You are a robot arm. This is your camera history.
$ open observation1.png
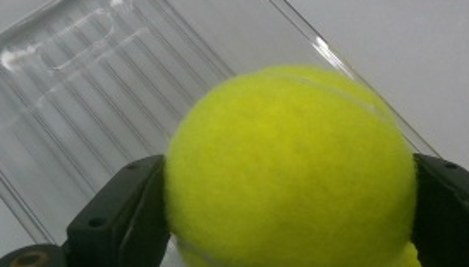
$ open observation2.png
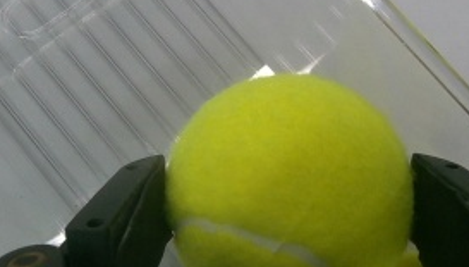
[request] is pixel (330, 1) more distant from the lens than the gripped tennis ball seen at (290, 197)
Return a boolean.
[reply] true
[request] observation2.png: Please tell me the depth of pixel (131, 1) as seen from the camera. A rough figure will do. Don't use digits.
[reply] sixteen centimetres
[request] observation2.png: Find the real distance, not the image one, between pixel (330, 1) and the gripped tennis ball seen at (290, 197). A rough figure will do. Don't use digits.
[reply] twelve centimetres
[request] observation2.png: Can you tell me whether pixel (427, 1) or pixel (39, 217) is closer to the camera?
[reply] pixel (39, 217)
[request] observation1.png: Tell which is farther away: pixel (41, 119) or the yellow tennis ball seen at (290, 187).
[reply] pixel (41, 119)
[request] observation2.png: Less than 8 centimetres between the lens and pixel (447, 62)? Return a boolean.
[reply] false
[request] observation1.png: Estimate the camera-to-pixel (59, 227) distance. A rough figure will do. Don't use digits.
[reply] seventeen centimetres
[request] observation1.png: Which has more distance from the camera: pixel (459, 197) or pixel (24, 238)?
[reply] pixel (24, 238)
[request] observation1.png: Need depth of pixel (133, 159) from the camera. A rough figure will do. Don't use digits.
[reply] eighteen centimetres
